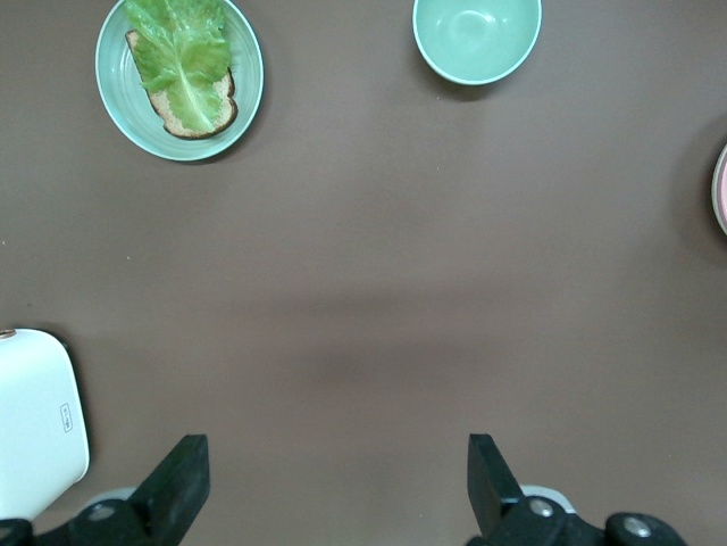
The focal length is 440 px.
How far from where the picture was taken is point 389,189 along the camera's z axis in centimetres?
54.6

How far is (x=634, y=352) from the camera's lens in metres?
0.570

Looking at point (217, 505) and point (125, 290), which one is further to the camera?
point (217, 505)

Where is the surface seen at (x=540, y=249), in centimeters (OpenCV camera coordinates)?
(21.7, -3.5, 55.1)

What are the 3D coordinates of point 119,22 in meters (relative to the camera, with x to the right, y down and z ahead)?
(-0.291, -0.301, 0.514)

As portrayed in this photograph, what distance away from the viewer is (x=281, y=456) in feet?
2.034

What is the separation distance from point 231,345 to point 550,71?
1.725ft

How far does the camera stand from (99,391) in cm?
61.4

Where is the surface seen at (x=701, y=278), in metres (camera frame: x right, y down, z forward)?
(0.421, 0.000, 0.549)

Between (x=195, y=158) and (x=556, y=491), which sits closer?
(x=195, y=158)

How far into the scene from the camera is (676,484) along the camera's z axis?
60.1 cm

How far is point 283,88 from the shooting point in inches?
20.89

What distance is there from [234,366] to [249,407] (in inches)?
2.44

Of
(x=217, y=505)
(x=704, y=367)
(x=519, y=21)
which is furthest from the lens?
(x=217, y=505)

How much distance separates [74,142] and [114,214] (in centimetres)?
10.0

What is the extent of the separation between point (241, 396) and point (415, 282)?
0.937 ft

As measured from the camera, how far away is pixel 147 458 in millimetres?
631

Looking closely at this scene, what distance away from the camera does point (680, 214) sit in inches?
21.12

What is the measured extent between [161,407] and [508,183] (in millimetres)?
554

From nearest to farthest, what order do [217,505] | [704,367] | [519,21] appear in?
[519,21]
[704,367]
[217,505]

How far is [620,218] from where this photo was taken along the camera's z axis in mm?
541

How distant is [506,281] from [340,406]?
0.277 metres

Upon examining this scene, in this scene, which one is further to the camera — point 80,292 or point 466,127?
point 80,292
